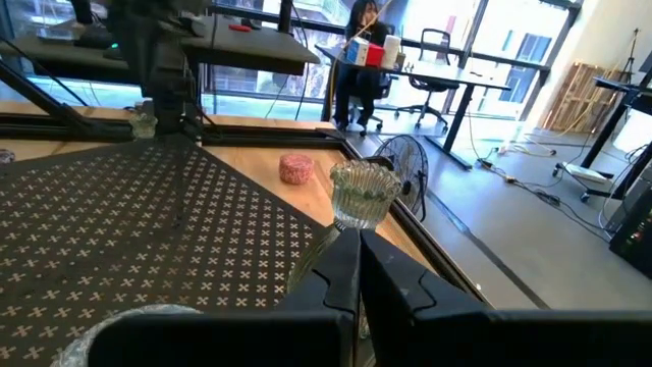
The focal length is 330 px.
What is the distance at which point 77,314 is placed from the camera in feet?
0.56

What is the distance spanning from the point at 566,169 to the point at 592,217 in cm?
65.3

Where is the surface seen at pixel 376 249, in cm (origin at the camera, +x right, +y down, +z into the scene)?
(1.2, 1.7, 8.7)

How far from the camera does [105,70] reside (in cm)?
83.6

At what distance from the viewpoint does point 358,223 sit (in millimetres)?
172

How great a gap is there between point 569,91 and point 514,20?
4.835 feet

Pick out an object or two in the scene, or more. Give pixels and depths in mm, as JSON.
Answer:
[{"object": "tray", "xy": [364, 194], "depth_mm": 162}]

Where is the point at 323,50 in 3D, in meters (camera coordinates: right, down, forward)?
(-0.069, -1.126, 2.754)

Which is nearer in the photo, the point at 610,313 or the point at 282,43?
the point at 610,313

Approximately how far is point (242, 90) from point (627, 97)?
339.1 cm

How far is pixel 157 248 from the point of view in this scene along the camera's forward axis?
0.714 feet

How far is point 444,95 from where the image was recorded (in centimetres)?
392.8

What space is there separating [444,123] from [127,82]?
3.57 m

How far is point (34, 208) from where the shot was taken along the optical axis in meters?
0.23

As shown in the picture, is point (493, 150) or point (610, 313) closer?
point (610, 313)

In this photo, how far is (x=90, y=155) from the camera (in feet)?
0.98

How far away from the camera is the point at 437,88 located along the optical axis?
355.7cm

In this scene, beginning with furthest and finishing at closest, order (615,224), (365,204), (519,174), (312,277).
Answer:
1. (519,174)
2. (615,224)
3. (365,204)
4. (312,277)
